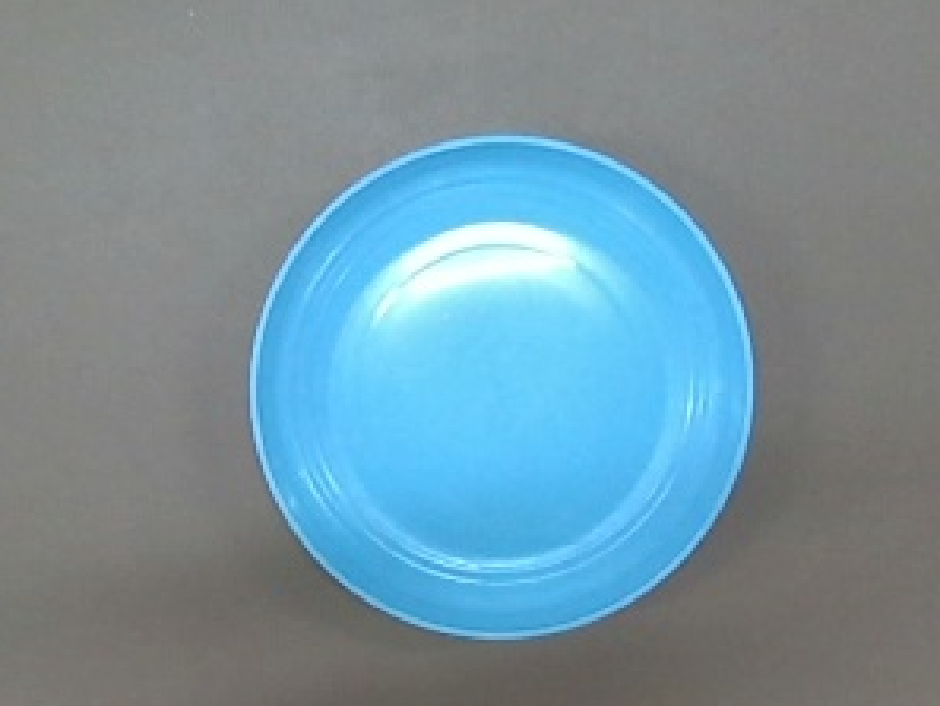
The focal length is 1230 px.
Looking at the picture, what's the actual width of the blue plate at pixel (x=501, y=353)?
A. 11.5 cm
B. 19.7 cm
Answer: B. 19.7 cm
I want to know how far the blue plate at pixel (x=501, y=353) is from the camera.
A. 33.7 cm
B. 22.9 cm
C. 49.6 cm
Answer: C. 49.6 cm
